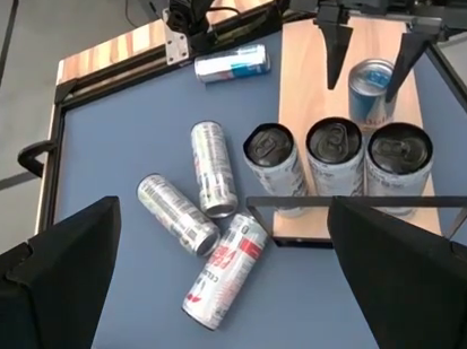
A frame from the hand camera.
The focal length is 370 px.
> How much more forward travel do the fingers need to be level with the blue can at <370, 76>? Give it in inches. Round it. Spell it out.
Thirteen inches
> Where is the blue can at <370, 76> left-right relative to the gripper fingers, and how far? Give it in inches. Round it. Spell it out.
Right eight inches
